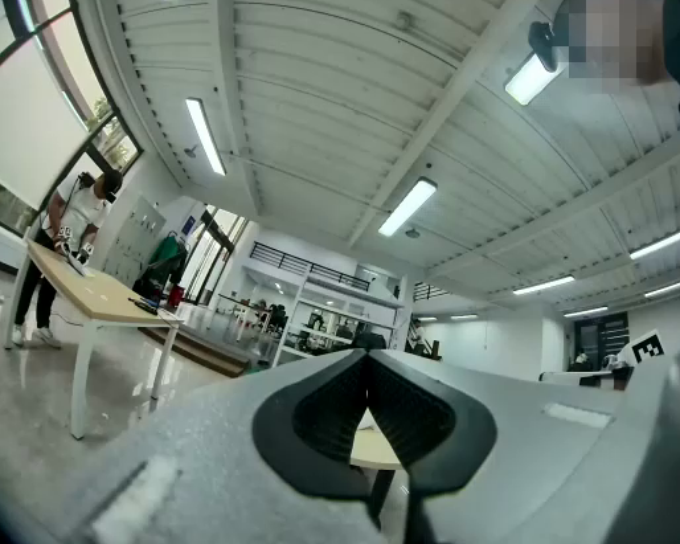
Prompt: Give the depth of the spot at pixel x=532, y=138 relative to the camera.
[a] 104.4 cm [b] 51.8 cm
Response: a

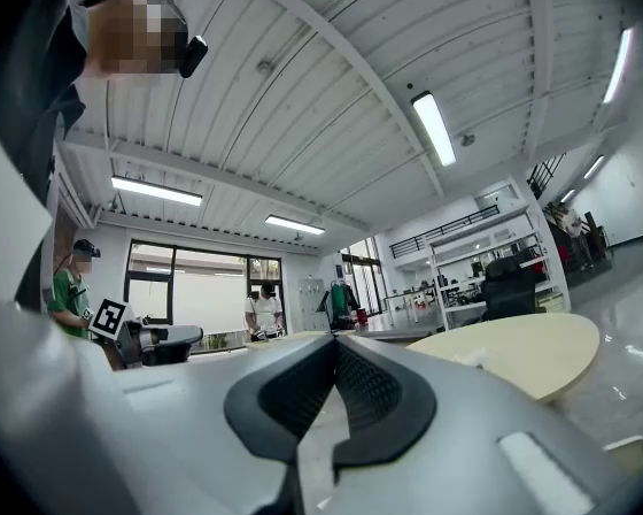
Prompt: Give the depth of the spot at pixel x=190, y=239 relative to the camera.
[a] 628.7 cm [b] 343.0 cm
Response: b

